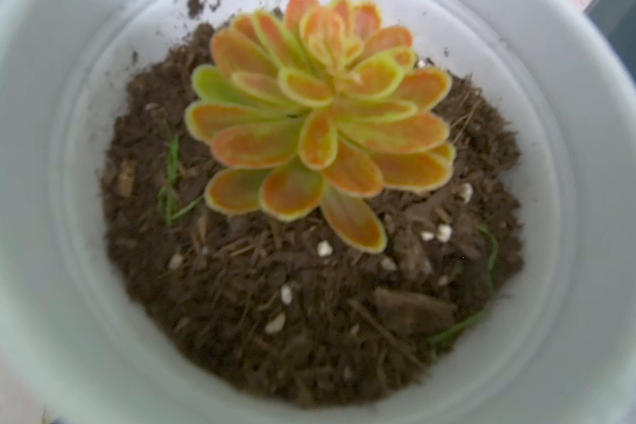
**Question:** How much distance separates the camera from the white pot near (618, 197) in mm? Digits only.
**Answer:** 61

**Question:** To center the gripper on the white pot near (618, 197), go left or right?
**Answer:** right

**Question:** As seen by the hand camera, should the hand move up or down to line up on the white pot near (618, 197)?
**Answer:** up

